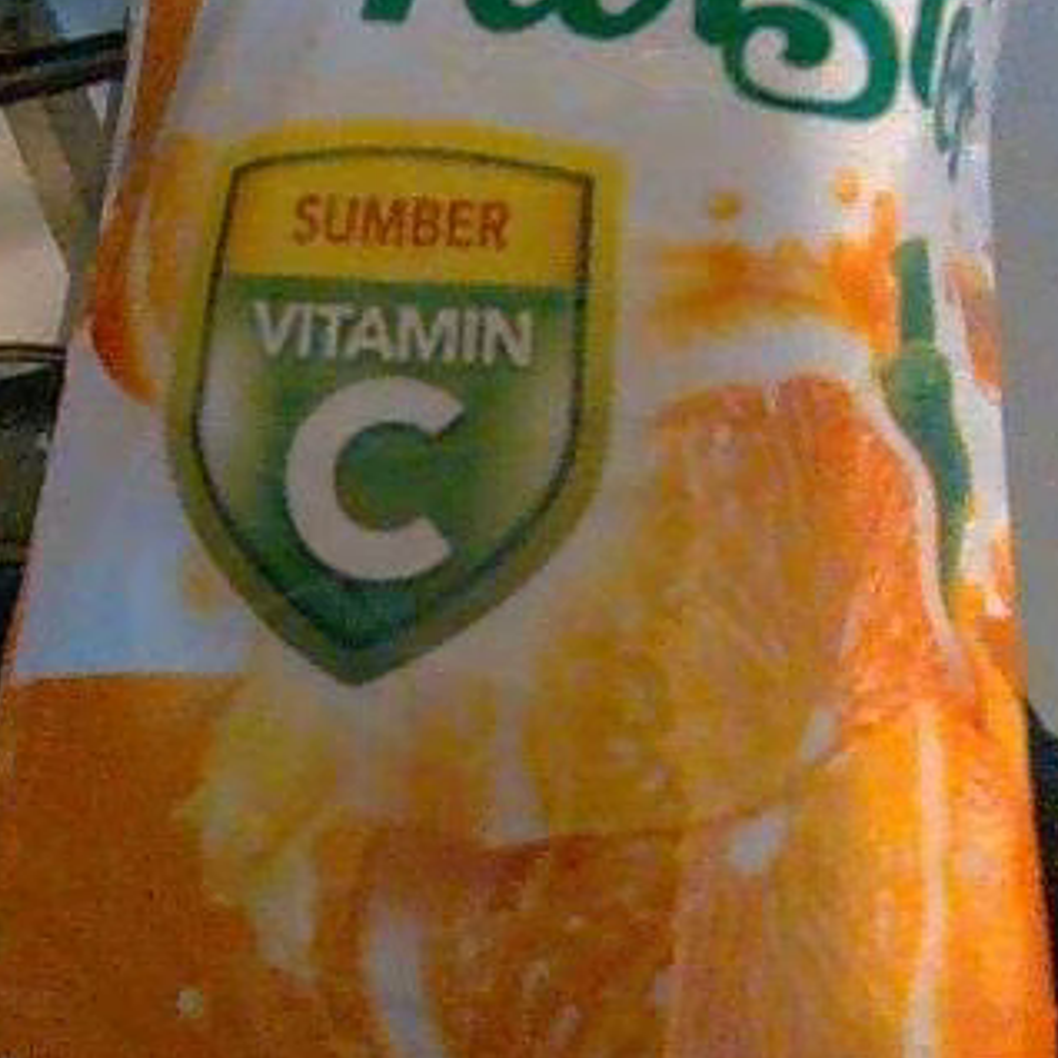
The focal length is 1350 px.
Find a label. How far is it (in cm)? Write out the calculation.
Location: (377, 440)
Edge pixels: (371, 675), (408, 124)
Apparent size = √((408 - 371)² + (675 - 124)²) = 552 px
Actual size ≈ 2.5 cm
Distance = focal length · actual size / apparent size = 1350 · 2.5 / 552 = 6.1 cm
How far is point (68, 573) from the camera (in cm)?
6.4
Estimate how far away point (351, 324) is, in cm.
6.1
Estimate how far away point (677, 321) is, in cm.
6.1
